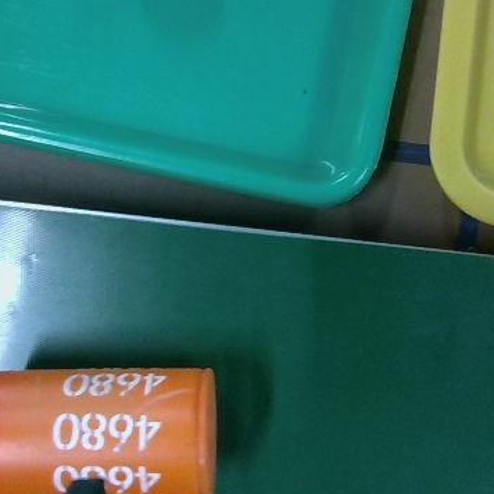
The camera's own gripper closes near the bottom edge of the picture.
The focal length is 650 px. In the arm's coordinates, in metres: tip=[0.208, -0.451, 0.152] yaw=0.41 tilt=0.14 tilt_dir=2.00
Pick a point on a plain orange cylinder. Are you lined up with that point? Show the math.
Plain orange cylinder: at (135, 429)
Where the gripper would land: (284, 414)
Error right in the image ≈ -0.048 m
Error up in the image ≈ 0.005 m (measured parallel to the ground, though from here the point appears below the landing spot)
Image right, in the arm's axes = (cos(yaw), sin(yaw)) = (cos(0.41), sin(0.41)) = (0.917, 0.399)
Image up, in the arm's axes = (-sin(yaw), cos(yaw)) = (-0.399, 0.917)
Move = error right × image right + error up × image up = -0.048 × (0.917, 0.399) + 0.005 × (-0.399, 0.917) = (-0.046, -0.015) m
Goal = tip + move = (0.208, -0.451) + (-0.046, -0.015) = (0.162, -0.466) m
Length of the move = √((-0.046)² + (-0.015)²) = 0.048 m
Lined up (within 0.02 m)? 0.048 ≥ 0.02, so no
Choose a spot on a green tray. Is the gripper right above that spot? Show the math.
Green tray: at (237, 72)
Where the gripper would land: (284, 414)
Error right in the image ≈ -0.017 m
Error up in the image ≈ 0.150 m
Image right, in the arm's axes = (cos(yaw), sin(yaw)) = (cos(0.41), sin(0.41)) = (0.917, 0.399)
Image up, in the arm's axes = (-sin(yaw), cos(yaw)) = (-0.399, 0.917)
Move = error right × image right + error up × image up = -0.017 × (0.917, 0.399) + 0.150 × (-0.399, 0.917) = (-0.075, 0.131) m
Goal = tip + move = (0.208, -0.451) + (-0.075, 0.131) = (0.133, -0.320) m
Length of the move = √((-0.075)² + 0.131²) = 0.151 m
Lined up (within 0.02 m)? 0.151 ≥ 0.02, so no
